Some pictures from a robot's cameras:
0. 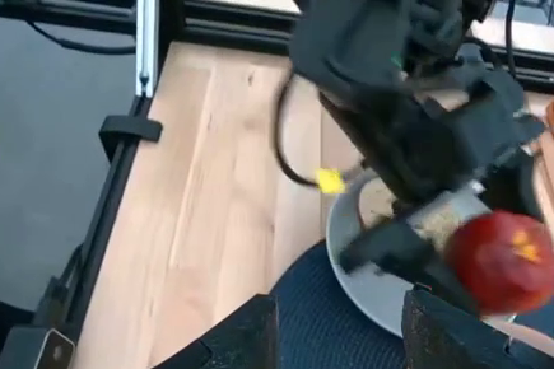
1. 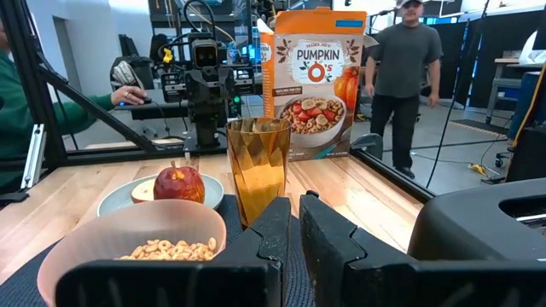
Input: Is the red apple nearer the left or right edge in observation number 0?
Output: Right
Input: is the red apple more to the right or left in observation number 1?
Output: Left
